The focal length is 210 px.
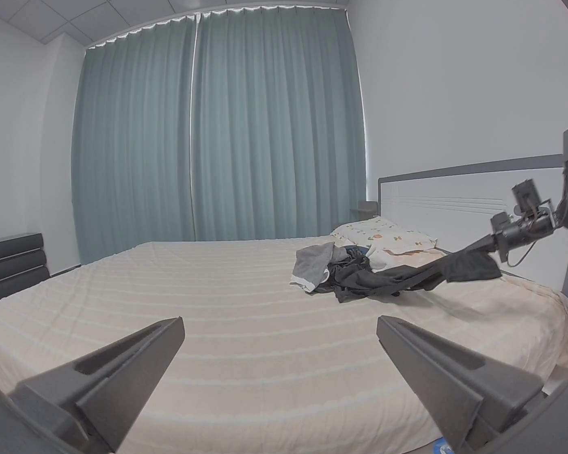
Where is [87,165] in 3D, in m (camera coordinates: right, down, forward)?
(-2.260, -0.686, 1.801)

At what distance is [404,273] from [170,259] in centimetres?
116.1

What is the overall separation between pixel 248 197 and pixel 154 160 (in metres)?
1.055

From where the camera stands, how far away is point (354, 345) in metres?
0.433

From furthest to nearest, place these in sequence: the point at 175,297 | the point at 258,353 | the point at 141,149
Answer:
the point at 141,149, the point at 175,297, the point at 258,353

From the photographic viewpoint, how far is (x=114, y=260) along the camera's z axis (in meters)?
1.081

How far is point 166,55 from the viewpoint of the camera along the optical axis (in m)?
1.674

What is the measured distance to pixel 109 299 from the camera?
1.998ft

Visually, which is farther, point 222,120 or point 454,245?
point 222,120

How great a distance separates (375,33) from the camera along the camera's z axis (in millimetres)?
1298

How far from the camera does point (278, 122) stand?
6.130ft

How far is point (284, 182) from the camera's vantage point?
1.959 m

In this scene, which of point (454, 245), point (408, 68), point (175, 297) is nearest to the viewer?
point (175, 297)

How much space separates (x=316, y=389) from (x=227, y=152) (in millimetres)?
1949

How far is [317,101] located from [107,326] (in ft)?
7.312

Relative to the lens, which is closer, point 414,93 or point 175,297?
point 175,297

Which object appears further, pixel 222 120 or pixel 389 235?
pixel 222 120

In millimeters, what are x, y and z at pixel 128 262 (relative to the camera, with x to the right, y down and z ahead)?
(-908, 218, 1054)

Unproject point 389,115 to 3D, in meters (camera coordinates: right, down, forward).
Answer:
(0.825, -0.855, 1.411)

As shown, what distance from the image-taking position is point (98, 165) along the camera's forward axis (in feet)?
5.955

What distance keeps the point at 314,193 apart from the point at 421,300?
1521 millimetres

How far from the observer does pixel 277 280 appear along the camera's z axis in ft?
2.739

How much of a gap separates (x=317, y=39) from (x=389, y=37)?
935mm
